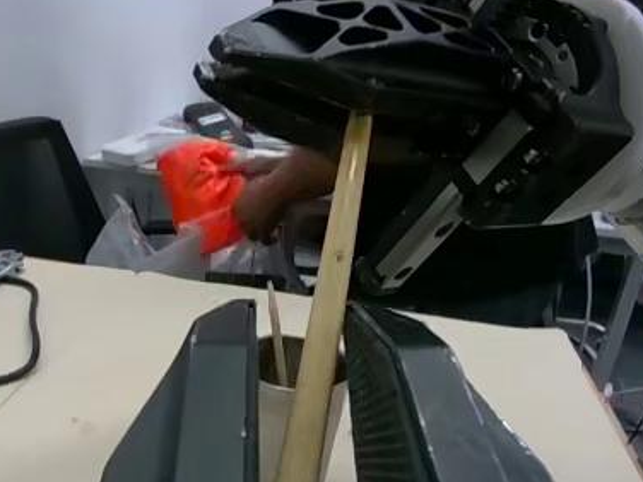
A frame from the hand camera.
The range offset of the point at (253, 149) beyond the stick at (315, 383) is 41 in.
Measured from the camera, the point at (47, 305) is 23 in away.
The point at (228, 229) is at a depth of 40 in.
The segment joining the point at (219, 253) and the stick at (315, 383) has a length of 36 in.
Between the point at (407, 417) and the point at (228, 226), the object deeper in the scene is the point at (228, 226).
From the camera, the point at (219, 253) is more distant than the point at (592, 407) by 19 in.
